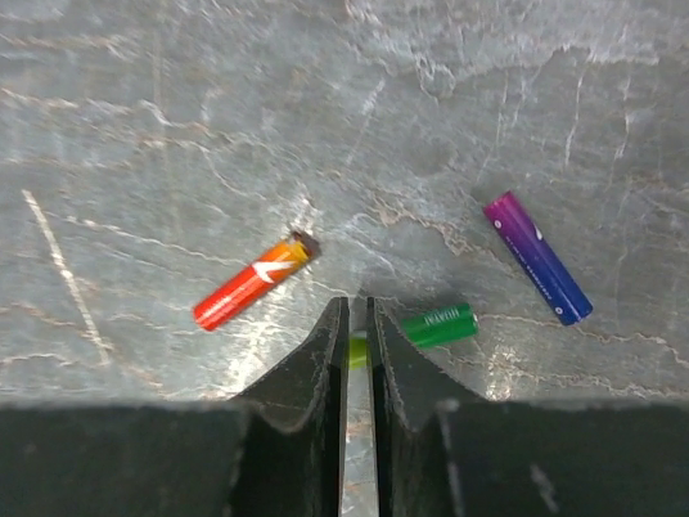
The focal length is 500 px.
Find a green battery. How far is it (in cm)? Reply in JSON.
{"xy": [446, 324], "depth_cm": 15.2}
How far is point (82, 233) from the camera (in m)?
0.18
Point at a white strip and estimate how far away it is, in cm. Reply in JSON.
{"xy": [58, 259], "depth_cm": 17.8}
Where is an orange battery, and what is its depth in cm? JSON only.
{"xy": [295, 252], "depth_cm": 15.5}
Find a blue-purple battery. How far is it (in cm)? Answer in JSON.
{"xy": [512, 221], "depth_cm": 14.7}
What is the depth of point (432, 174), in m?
0.16
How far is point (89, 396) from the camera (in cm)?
17.7
